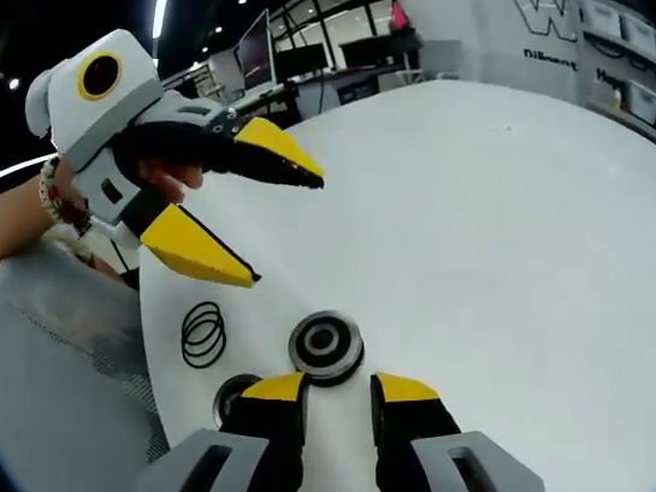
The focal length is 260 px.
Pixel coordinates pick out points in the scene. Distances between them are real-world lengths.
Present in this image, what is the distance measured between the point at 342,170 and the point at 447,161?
136 millimetres

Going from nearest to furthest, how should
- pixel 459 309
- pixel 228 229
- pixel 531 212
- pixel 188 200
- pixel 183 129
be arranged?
1. pixel 183 129
2. pixel 459 309
3. pixel 531 212
4. pixel 228 229
5. pixel 188 200

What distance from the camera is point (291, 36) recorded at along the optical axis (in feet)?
11.07

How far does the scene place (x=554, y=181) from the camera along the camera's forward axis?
0.663 feet

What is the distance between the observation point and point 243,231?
0.28m

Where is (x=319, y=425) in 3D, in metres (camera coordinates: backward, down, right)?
(-0.112, 0.096, -0.006)

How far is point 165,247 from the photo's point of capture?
0.08 meters

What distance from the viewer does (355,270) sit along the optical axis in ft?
0.62

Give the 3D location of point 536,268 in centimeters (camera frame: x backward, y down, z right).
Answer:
(-14.0, 1.6, 15.1)

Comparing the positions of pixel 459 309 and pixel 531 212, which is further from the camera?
pixel 531 212

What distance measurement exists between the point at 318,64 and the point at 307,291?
112.19 inches

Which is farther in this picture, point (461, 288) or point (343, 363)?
point (461, 288)

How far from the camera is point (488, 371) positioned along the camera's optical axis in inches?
4.19

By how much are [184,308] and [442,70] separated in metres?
2.44

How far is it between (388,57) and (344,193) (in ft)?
8.27

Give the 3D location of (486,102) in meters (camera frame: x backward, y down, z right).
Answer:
(-0.473, -0.364, 0.393)

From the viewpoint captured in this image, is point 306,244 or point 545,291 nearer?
point 545,291

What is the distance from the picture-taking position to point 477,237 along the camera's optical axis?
17.9 centimetres

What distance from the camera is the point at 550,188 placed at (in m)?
0.20

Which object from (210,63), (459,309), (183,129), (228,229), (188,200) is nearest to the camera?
(183,129)

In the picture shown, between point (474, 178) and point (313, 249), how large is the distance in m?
0.19

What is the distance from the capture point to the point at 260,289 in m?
0.20

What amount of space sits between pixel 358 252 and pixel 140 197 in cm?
15.9
